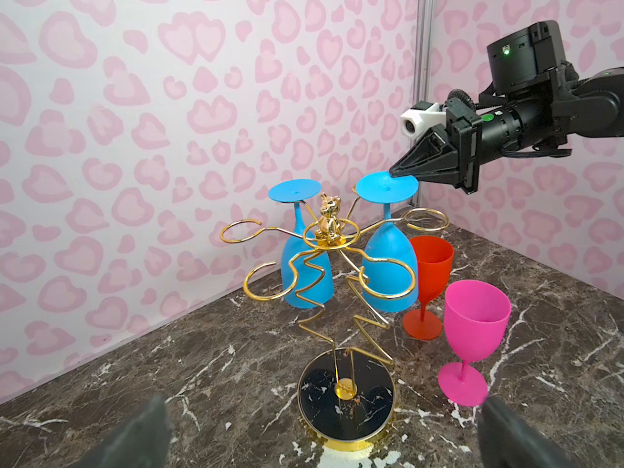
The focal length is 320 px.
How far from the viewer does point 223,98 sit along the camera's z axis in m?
0.658

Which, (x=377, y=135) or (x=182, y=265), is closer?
(x=182, y=265)

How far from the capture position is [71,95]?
52.8 cm

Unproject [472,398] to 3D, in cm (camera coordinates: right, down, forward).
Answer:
(25.2, 24.0, 49.6)

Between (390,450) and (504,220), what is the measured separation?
0.669 meters

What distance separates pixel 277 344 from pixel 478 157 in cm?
46.3

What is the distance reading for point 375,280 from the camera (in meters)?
0.434

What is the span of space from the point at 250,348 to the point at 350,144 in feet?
1.797

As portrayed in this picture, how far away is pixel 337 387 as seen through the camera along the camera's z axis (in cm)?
51.7

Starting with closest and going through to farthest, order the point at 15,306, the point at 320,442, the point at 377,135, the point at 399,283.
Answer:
the point at 399,283, the point at 320,442, the point at 15,306, the point at 377,135

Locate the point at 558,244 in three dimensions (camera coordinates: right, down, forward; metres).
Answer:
(0.606, 0.025, 0.768)

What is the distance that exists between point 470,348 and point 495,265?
389 millimetres

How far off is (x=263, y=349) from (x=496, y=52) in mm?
572

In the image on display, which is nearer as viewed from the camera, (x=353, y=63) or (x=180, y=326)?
(x=180, y=326)

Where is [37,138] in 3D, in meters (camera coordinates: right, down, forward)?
(-0.436, -0.143, 0.523)

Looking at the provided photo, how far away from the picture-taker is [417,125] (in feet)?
1.492

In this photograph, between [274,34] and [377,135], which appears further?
[377,135]

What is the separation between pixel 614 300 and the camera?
2.048 ft

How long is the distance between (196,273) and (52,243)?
266mm

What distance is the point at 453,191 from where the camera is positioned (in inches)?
37.93

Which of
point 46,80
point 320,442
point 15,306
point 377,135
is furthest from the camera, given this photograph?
point 377,135

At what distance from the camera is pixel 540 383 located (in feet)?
1.657

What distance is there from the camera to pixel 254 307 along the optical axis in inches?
28.33
